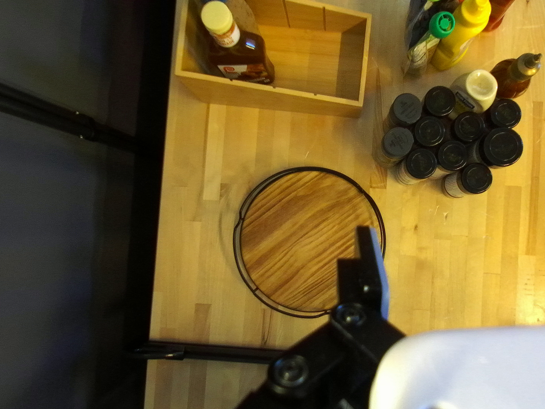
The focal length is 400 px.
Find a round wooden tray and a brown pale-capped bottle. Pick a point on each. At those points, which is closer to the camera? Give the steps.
Round wooden tray: at (306, 208), depth ≈ 64.8 cm
Brown pale-capped bottle: at (513, 71), depth ≈ 53.6 cm
Comparison: 53.6 < 64.8
Closer to the camera: brown pale-capped bottle
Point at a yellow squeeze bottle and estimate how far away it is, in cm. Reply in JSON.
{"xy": [450, 49], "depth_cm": 60.3}
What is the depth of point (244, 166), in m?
0.678
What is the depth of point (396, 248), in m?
0.668
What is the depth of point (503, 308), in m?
0.665
